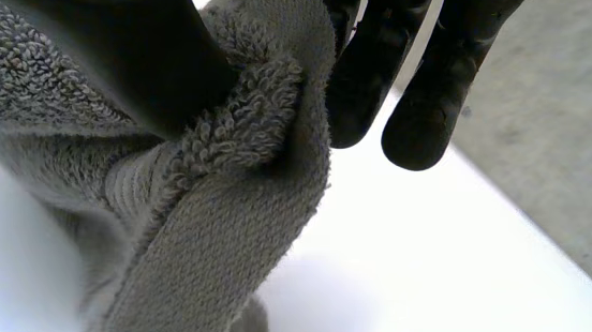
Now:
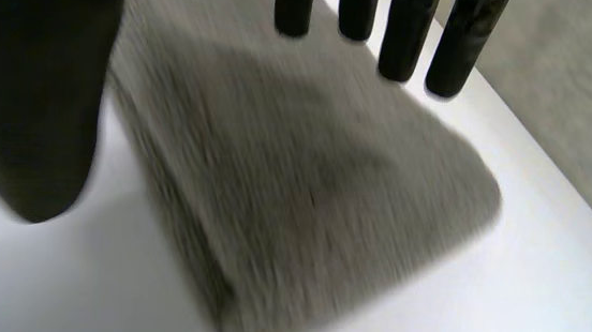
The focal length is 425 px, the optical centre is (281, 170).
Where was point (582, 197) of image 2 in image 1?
[492, 183]
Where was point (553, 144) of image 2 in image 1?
[462, 141]
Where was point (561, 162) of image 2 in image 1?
[471, 156]
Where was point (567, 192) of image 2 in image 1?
[474, 183]
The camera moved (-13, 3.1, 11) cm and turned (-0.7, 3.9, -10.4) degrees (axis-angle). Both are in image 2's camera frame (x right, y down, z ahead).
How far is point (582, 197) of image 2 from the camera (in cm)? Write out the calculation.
In image 1: (492, 183)
Lens distortion: small
Corrected for the turn = (492, 183) rotated by (0.7, -3.9, 10.4) degrees = (452, 212)
Shift in x = 452 - 582 = -130 px
Pixels from centre = 452 - 281 = 171 px
Depth = (focal length * move right - pixels from centre * move ahead) / shift = (425 * (-13) - 171 * 11) / (-130) = (-5525 - 1881) / (-130) = -7406 / (-130) = 57.0 cm
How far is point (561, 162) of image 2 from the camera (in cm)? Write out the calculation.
In image 1: (471, 156)
Lens distortion: small
Corrected for the turn = (471, 156) rotated by (0.7, -3.9, 10.4) degrees = (437, 182)
Shift in x = 437 - 561 = -124 px
Pixels from centre = 437 - 281 = 156 px
Depth = (focal length * move right - pixels from centre * move ahead) / shift = (425 * (-13) - 156 * 11) / (-124) = (-5525 - 1716) / (-124) = -7241 / (-124) = 58.4 cm
